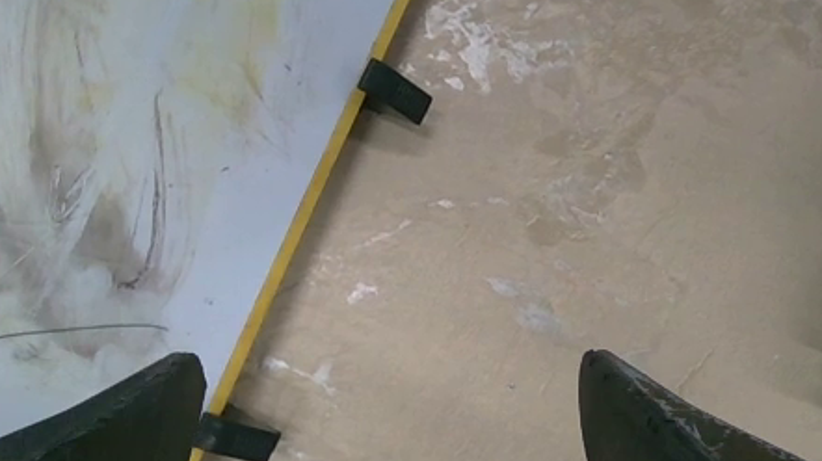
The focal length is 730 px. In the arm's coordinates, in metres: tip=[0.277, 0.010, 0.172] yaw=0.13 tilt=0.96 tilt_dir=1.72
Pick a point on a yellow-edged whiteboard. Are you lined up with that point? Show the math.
Yellow-edged whiteboard: at (84, 92)
Spot straight below the gripper: (410, 352)
Error right in the image ≈ -0.105 m
Error up in the image ≈ 0.085 m
Image right, in the arm's axes = (cos(yaw), sin(yaw)) = (cos(0.13), sin(0.13)) = (0.992, 0.130)
Image up, in the arm's axes = (-sin(yaw), cos(yaw)) = (-0.130, 0.992)
Move = error right × image right + error up × image up = -0.105 × (0.992, 0.130) + 0.085 × (-0.130, 0.992) = (-0.115, 0.071) m
Goal = tip + move = (0.277, 0.010) + (-0.115, 0.071) = (0.162, 0.081) m
Distance to move = √((-0.115)² + 0.071²) = 0.135 m
Lined up (within 0.02 m)? 0.135 ≥ 0.02, so no
